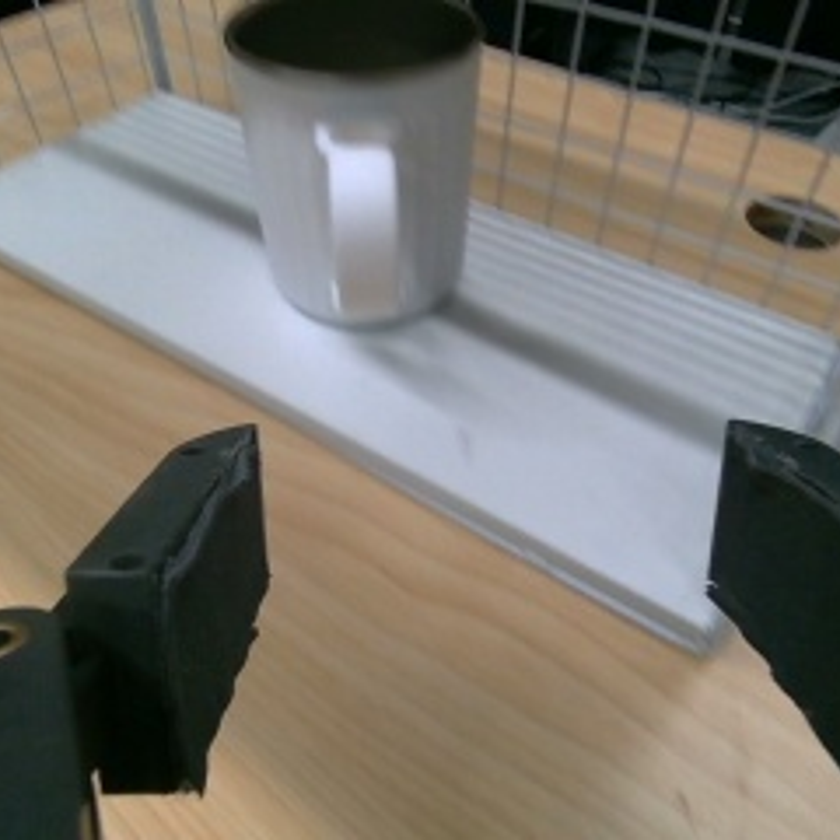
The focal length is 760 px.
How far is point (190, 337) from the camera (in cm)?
30.0
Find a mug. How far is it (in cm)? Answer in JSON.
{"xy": [351, 225], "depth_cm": 22.0}
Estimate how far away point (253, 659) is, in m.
0.23
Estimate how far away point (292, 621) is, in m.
0.24
